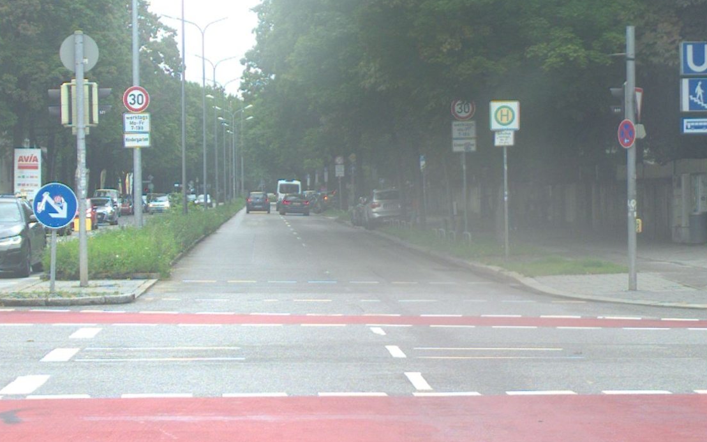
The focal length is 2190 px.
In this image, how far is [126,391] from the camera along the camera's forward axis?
1629 centimetres

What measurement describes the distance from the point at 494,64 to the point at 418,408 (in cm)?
3264

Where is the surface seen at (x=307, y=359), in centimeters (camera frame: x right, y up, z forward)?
(-41, -122, 1941)

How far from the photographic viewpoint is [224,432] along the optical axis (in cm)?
1365

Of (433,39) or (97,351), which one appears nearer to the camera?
(97,351)

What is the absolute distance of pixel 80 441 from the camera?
13.3 metres

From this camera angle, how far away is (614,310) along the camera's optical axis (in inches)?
1077

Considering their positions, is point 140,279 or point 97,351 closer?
point 97,351

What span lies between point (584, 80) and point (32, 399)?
117 feet

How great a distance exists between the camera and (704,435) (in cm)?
1360

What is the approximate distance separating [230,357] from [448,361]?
200 centimetres

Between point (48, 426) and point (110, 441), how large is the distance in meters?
0.89

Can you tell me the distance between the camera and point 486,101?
54.5 m

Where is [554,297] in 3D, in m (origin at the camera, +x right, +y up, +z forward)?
(2.82, -1.07, 30.82)

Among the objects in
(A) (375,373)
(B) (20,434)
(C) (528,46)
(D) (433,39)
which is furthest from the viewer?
(C) (528,46)

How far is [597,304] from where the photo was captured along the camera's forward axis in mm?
29076

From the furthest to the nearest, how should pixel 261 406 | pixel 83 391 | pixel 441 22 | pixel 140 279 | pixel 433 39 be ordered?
1. pixel 433 39
2. pixel 441 22
3. pixel 140 279
4. pixel 83 391
5. pixel 261 406

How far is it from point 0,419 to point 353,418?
2.34 meters

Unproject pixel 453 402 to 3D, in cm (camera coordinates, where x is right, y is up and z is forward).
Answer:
(70, -126, 1541)

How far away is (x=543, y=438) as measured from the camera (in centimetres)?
1338

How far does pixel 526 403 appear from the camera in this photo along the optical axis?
15510 mm

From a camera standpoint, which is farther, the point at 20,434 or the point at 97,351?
the point at 97,351

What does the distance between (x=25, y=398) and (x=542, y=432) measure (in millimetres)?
4226
